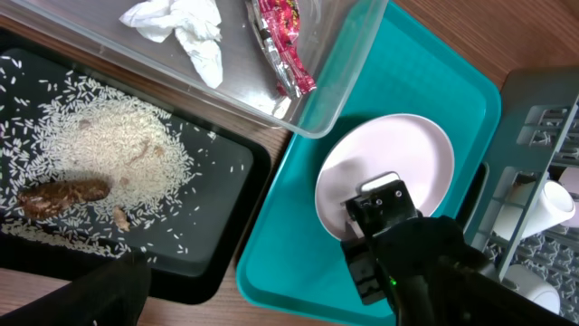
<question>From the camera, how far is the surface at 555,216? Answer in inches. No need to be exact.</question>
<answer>15in</answer>
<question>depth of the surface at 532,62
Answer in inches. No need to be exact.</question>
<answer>19in</answer>
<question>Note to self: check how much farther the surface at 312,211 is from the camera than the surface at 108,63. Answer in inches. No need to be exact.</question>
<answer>4in</answer>
